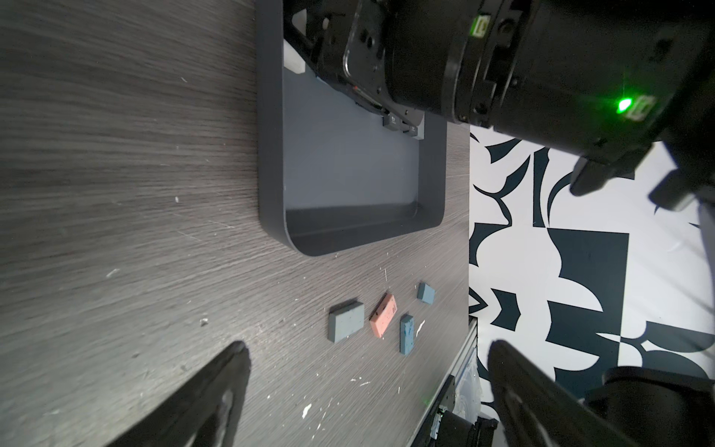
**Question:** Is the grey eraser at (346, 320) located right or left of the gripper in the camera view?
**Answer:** Left.

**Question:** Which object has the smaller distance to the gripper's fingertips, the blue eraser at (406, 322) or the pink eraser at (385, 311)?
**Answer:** The pink eraser.

